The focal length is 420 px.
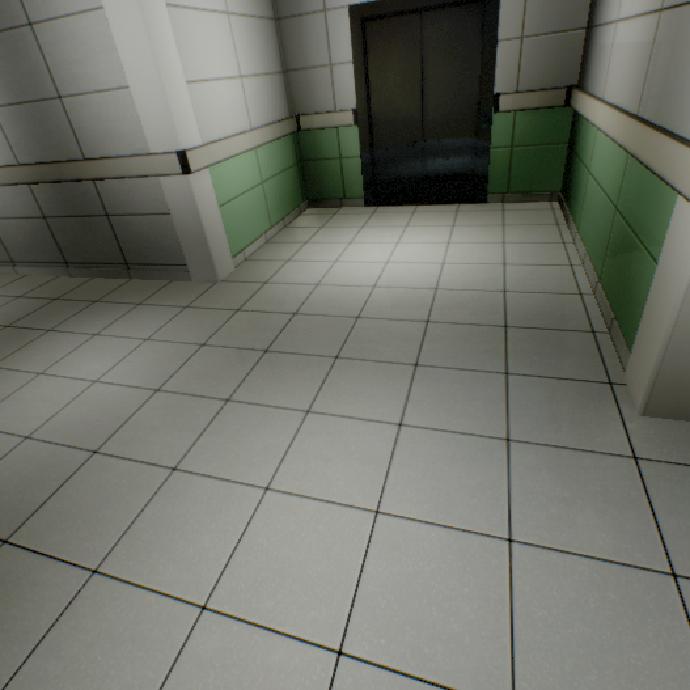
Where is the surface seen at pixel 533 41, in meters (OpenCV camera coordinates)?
(1.84, -2.98, 4.00)

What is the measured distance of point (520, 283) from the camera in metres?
3.21

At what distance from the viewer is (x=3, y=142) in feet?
12.2

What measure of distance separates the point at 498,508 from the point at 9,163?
4922 mm

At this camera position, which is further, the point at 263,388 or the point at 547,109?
the point at 547,109

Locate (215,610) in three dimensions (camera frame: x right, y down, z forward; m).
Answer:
(-0.45, 0.92, 1.48)

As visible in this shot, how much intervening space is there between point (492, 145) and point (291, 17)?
2.64 meters

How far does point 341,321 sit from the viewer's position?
9.94ft

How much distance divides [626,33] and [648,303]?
6.35ft

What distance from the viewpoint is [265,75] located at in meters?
4.34

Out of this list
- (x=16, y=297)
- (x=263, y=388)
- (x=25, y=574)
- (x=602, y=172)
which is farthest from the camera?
(x=16, y=297)

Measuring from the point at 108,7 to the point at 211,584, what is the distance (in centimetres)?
362

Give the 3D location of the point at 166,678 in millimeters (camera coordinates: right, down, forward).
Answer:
(-552, 1029, 1333)

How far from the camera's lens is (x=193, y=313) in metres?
3.39

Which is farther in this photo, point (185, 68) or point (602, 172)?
point (185, 68)

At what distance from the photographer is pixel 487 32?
4038mm

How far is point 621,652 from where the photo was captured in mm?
1277

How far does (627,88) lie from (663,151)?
3.49 ft

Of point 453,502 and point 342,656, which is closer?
point 342,656

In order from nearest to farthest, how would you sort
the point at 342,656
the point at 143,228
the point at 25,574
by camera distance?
the point at 342,656, the point at 25,574, the point at 143,228

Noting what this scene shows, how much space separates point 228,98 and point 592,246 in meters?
3.38

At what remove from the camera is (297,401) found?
2.35 meters

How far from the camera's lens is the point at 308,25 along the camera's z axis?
4.46 m
